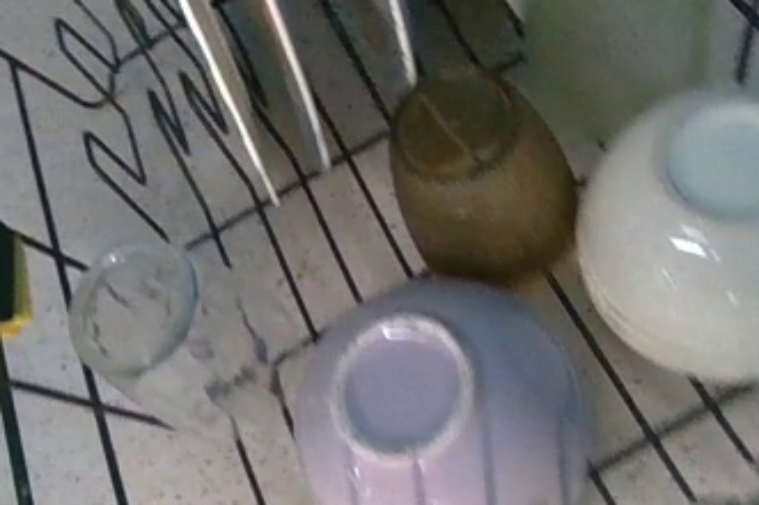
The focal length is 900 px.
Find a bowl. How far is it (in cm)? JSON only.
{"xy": [441, 409], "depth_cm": 29.1}
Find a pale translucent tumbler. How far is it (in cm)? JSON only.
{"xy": [620, 5], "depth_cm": 32.3}
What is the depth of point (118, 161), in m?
0.51
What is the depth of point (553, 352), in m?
0.32
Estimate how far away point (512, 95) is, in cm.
31.7
